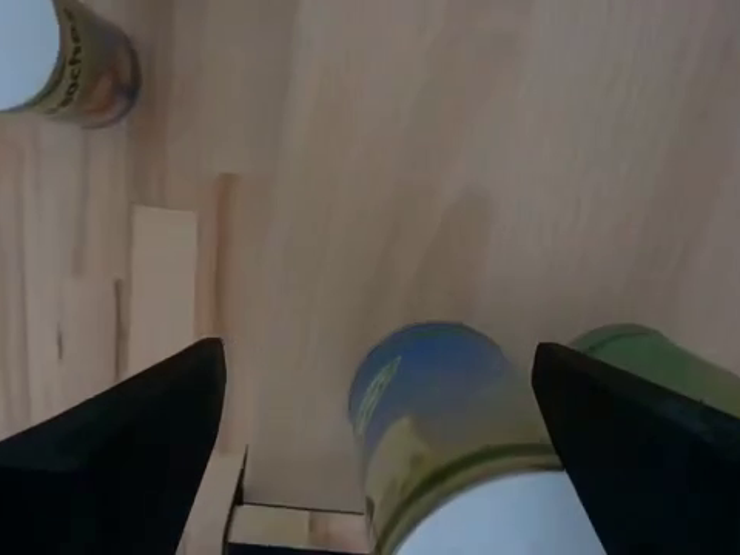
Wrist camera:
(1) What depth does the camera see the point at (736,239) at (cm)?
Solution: Around 20 centimeters
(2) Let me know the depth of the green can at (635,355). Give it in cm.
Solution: Around 18 centimeters
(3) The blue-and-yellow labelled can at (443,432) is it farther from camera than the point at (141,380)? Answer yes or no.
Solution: Yes
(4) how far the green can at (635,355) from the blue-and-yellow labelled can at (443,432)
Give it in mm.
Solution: Around 89 millimeters
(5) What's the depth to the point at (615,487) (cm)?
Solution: Around 8 centimeters
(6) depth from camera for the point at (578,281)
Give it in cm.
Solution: Around 20 centimeters
